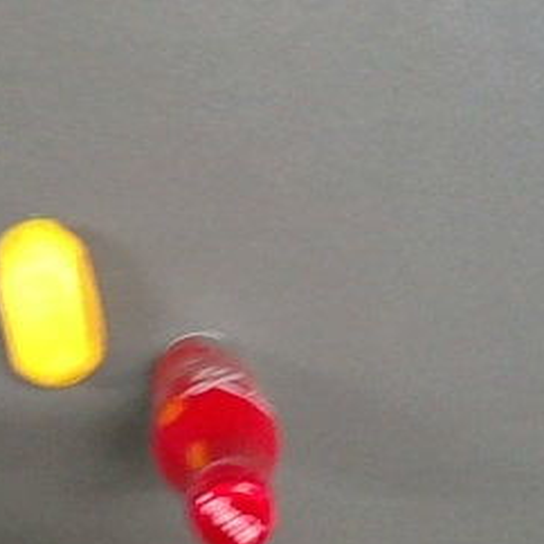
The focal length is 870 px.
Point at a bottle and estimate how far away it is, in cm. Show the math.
Pixel: (214, 423)
Edge pixels: (151, 445), (277, 445)
Apparent span = 277 − 151 = 126 px
True span ≈ 4.9 cm
Depth = focal length × true span / apparent span = 870 × 4.9 / 126 = 33.8 cm
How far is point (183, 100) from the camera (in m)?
0.429
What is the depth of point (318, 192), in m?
0.442
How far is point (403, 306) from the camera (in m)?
0.457
